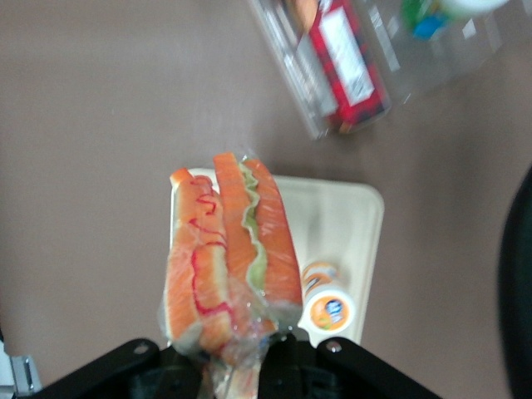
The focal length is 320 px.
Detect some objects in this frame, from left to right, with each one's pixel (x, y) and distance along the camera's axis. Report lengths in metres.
small white bottle: [329, 310], 0.350 m
red plaid box: [336, 36], 0.265 m
white plastic tray: [338, 224], 0.413 m
clear plastic bin: [407, 66], 0.362 m

